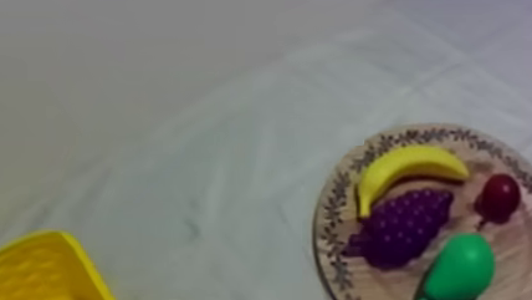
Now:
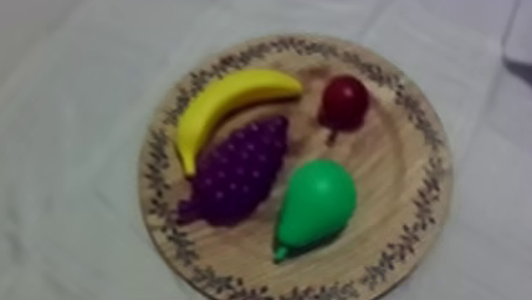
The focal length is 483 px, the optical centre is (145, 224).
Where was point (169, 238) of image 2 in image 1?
[332, 263]
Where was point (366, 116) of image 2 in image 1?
[512, 214]
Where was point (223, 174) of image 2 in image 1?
[396, 221]
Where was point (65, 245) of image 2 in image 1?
[235, 242]
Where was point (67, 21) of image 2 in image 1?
[279, 57]
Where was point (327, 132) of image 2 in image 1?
[479, 218]
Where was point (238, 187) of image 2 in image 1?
[403, 237]
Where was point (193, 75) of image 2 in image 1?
[382, 137]
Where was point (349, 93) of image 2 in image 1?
[507, 190]
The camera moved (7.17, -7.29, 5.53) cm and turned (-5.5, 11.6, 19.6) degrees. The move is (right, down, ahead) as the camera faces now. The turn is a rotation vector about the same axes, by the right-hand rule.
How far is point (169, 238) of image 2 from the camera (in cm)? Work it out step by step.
Same point in image 1: (332, 263)
Lens distortion: too large to triangulate
Estimated depth ≈ 47.5 cm
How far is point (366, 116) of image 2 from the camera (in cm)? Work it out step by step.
Same point in image 1: (512, 214)
Lens distortion: too large to triangulate
Estimated depth ≈ 46.5 cm
